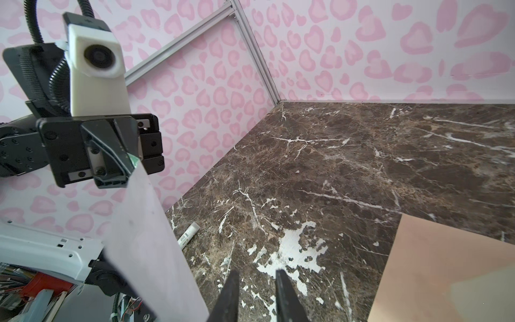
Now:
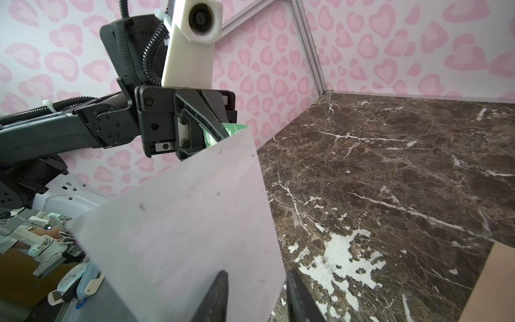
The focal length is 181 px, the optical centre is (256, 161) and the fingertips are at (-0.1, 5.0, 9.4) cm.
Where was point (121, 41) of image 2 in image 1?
[26, 67]
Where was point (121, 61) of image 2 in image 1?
[28, 85]
